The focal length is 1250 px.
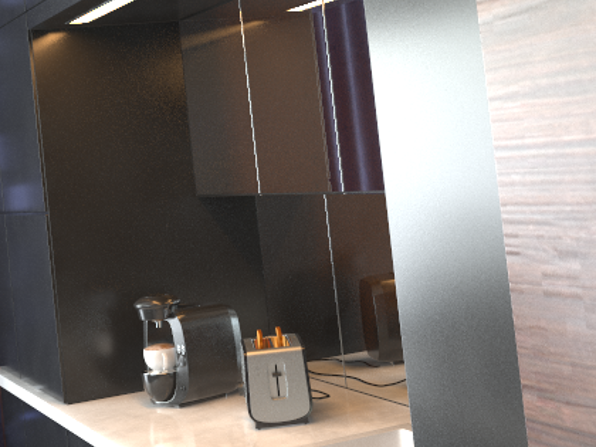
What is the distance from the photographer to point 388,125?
1.79 meters

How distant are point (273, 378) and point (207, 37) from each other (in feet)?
3.48

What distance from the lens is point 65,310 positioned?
3.72m

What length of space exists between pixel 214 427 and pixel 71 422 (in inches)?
20.4

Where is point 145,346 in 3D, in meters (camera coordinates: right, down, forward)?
(-0.44, 0.35, 3.64)

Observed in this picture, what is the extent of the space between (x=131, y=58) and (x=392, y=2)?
2162mm

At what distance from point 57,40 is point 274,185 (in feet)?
2.83

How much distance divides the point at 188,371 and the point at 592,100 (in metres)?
2.45

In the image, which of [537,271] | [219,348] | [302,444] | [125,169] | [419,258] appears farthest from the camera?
[125,169]

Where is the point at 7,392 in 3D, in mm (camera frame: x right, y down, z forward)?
(-1019, 588, 4452)

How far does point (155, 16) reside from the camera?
3.66 m

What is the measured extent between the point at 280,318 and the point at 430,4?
2346 mm

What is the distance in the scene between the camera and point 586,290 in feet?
3.96

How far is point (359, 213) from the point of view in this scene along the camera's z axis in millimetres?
3348

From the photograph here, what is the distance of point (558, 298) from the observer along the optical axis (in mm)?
1251

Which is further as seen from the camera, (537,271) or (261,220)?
(261,220)

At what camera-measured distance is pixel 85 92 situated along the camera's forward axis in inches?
147

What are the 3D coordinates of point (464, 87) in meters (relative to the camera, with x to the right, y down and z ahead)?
(0.21, -0.17, 1.60)

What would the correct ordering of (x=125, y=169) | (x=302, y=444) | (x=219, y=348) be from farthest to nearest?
(x=125, y=169) > (x=219, y=348) > (x=302, y=444)

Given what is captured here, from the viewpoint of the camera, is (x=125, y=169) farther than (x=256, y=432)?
Yes

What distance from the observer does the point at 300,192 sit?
3204 millimetres

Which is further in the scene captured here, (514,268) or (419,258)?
(419,258)

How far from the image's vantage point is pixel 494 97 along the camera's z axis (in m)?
1.30
